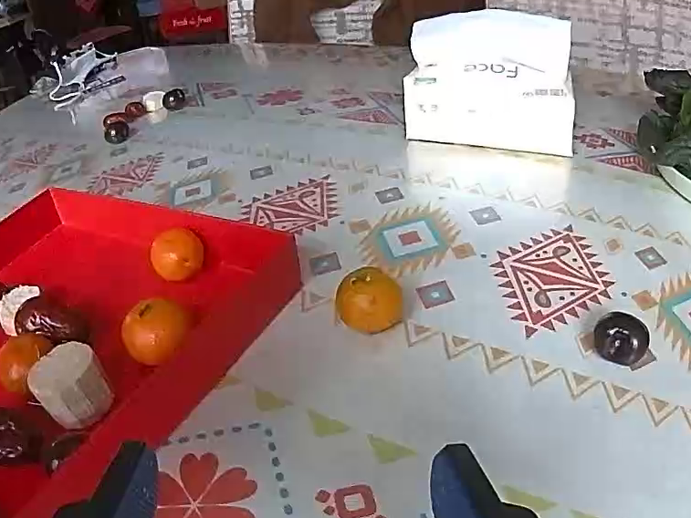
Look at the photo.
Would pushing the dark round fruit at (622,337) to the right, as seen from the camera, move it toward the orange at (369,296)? no
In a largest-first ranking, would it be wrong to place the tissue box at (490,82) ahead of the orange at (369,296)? no
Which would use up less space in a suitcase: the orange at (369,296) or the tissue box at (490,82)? the orange
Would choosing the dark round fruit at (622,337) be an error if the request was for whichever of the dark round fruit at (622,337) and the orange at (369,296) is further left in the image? yes
